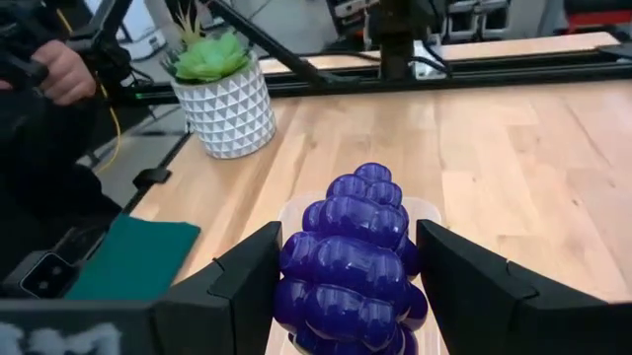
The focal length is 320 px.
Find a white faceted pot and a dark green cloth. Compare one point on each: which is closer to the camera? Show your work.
White faceted pot: at (229, 113), depth ≈ 46.2 cm
Dark green cloth: at (132, 266), depth ≈ 37.0 cm
Comparison: 37.0 < 46.2
Closer to the camera: dark green cloth
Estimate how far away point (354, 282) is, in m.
0.089
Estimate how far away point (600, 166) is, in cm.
38.0
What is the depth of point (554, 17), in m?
2.108
